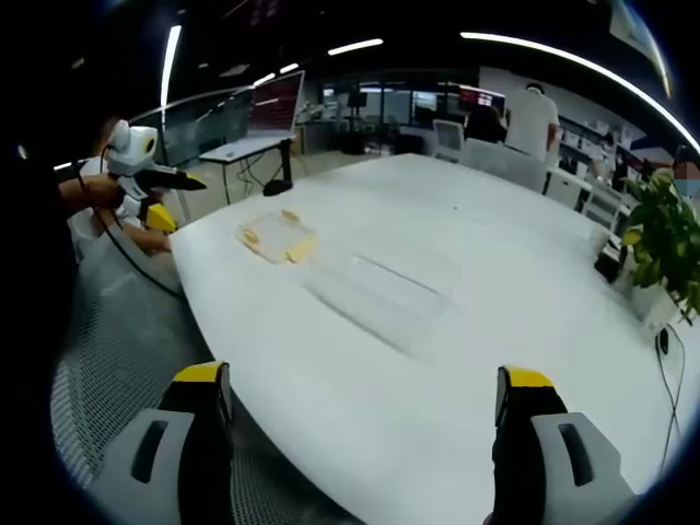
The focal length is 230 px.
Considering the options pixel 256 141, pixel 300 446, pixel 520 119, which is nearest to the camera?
pixel 300 446

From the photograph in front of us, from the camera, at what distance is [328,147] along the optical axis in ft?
15.259

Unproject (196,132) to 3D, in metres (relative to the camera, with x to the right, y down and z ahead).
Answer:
(-3.354, -2.742, 3.308)

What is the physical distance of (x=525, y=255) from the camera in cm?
38.7

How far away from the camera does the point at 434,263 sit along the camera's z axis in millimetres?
364

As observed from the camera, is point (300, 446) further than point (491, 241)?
No

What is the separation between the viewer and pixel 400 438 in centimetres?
16.4

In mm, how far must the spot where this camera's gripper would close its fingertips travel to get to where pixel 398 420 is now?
105

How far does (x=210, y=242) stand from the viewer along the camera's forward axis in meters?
0.424

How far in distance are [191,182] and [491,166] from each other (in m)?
1.186

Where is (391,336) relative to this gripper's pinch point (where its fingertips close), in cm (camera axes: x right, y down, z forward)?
(2.6, 2.6, 12.9)

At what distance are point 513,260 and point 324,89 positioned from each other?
5.431 m

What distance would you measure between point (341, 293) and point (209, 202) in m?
2.365

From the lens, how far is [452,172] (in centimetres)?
85.9

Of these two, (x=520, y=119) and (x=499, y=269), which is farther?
(x=520, y=119)

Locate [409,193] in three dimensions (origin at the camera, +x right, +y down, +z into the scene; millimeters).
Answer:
(143, -205, 622)

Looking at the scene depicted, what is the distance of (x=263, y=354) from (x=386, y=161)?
0.953m

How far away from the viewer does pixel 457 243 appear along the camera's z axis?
415 mm

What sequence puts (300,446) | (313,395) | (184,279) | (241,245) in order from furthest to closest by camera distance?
(241,245) > (184,279) > (313,395) > (300,446)

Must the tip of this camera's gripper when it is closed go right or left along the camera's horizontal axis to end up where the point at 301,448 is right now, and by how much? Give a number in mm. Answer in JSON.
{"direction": "left", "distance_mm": 63}

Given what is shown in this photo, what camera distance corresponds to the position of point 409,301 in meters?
0.299

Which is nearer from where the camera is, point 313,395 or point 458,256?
point 313,395

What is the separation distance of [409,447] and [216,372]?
0.568 ft

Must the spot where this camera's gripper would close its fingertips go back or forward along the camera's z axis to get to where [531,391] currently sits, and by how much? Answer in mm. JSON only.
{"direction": "back", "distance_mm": 62}

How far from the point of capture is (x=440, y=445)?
15.3cm

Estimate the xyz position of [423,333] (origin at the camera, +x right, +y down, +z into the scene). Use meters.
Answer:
(0.077, 0.080, 0.258)
